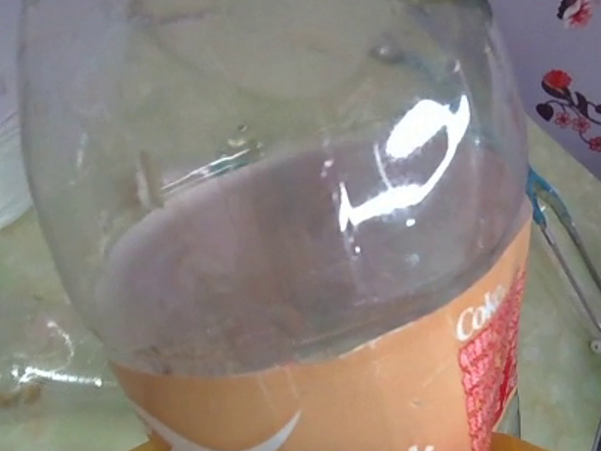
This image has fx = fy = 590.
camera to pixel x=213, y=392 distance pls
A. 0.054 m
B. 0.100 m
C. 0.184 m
A
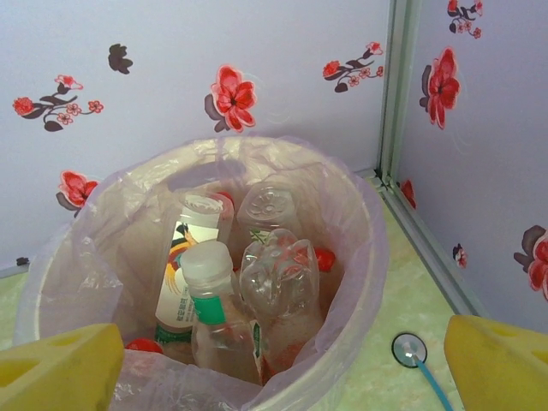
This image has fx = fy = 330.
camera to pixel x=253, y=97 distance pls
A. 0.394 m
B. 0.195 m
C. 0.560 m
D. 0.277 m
C
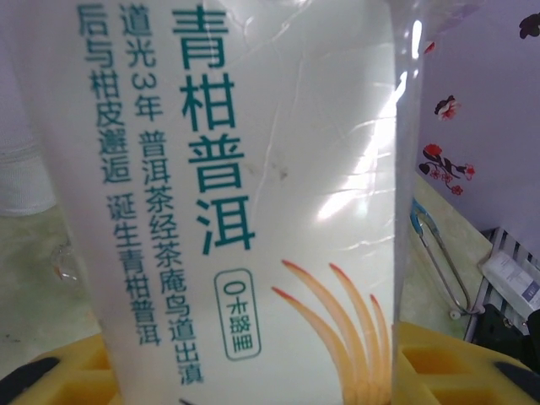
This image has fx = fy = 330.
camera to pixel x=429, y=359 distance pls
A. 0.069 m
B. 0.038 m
A
